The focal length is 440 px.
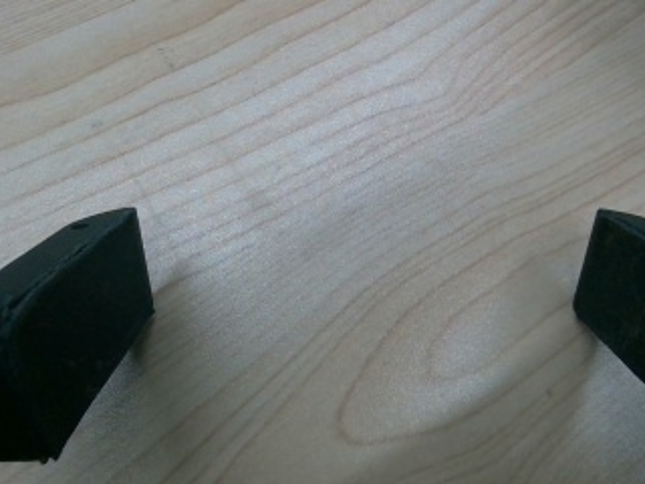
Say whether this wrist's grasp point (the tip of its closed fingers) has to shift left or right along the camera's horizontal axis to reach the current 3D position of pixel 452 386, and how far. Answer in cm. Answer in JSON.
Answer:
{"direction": "right", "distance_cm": 1.9}

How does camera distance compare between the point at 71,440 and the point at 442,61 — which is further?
the point at 442,61

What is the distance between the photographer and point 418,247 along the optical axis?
0.102 metres

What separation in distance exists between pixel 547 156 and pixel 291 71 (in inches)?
2.82

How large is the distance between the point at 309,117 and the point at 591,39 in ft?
0.289

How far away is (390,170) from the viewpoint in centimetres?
10.9

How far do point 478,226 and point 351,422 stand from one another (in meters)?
0.054

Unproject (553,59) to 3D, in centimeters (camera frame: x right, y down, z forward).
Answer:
(6.6, -5.3, 12.3)

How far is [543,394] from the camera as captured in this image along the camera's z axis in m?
0.091

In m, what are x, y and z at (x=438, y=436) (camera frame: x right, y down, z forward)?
(0.024, 0.040, 0.088)

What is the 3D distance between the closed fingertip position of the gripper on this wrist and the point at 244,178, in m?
0.029

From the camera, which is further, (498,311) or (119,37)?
(119,37)

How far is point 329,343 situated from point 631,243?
6.0 cm

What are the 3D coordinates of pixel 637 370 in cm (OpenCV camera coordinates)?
(5.4, 2.2, 7.3)

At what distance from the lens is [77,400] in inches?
2.47

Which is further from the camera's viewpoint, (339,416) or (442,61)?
(442,61)

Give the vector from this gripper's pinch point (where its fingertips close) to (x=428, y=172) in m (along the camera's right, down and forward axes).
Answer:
(0.018, -0.013, 0.002)

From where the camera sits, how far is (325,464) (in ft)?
0.285

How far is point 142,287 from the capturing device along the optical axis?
8.1 centimetres

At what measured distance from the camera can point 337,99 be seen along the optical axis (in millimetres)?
117

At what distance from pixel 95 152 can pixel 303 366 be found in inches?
2.90

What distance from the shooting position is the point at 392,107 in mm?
116

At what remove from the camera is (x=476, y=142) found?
0.370ft

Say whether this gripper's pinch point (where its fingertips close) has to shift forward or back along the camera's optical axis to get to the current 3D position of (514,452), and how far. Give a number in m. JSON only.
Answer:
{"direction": "back", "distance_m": 0.020}
